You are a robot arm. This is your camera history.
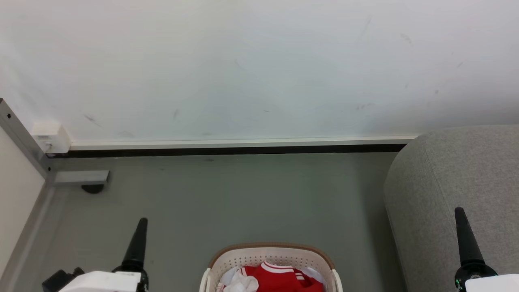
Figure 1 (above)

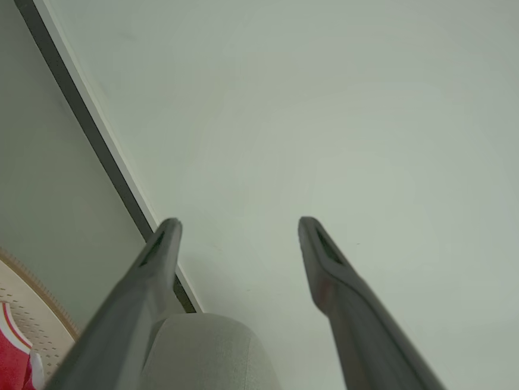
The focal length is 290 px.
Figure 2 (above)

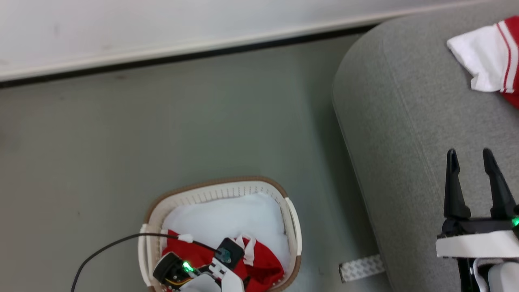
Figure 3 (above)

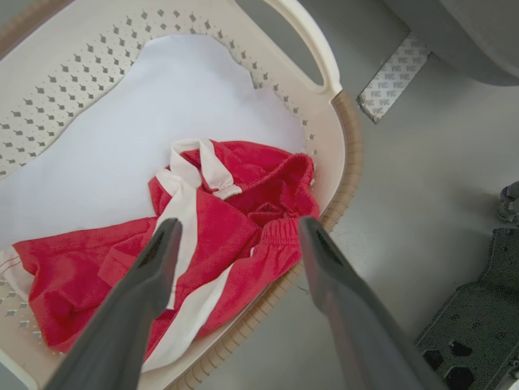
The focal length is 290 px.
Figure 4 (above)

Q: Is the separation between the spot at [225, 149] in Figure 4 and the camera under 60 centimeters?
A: Yes.
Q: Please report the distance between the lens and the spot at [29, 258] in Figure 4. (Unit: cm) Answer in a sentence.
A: The spot at [29, 258] in Figure 4 sits 22.1 centimeters from the camera.
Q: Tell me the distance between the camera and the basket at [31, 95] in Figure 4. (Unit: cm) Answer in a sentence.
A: The basket at [31, 95] in Figure 4 is at a depth of 20.3 centimeters.
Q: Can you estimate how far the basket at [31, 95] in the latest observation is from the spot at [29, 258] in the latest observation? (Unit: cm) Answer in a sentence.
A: The segment joining the spot at [29, 258] in the latest observation and the basket at [31, 95] in the latest observation has a length of 13.2 centimeters.
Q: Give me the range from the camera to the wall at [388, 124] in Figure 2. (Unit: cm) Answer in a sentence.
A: The distance from the camera to the wall at [388, 124] in Figure 2 is 62.6 centimeters.
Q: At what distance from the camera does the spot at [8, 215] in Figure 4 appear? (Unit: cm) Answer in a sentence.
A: Looking through the camera, the spot at [8, 215] in Figure 4 is about 23.0 centimeters away.
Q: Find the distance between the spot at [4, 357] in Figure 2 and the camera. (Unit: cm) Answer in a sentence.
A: The estimated depth of the spot at [4, 357] in Figure 2 from the camera is 32.7 centimeters.
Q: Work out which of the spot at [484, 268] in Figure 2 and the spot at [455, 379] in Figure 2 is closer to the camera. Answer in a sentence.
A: Of the spot at [484, 268] in Figure 2 and the spot at [455, 379] in Figure 2, the lower depth value goes to the spot at [484, 268] in Figure 2.
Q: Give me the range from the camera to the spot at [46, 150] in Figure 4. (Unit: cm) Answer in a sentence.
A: The distance between the camera and the spot at [46, 150] in Figure 4 comes out to 25.4 centimeters.
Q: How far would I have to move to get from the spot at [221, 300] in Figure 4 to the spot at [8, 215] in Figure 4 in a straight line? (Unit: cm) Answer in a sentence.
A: The actual distance between the spot at [221, 300] in Figure 4 and the spot at [8, 215] in Figure 4 is close to 20.7 centimeters.
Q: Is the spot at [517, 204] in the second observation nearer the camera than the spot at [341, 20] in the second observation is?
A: No.
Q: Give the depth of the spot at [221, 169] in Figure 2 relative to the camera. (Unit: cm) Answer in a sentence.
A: The picture puts the spot at [221, 169] in Figure 2 at a depth of 70.4 centimeters.
